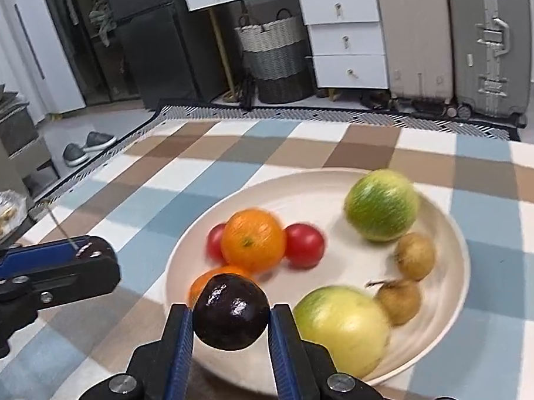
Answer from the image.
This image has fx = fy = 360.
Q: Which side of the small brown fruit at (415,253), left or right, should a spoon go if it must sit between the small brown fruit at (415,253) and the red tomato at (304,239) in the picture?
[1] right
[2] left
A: 2
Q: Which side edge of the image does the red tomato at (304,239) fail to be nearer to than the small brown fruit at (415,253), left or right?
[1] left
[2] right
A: 2
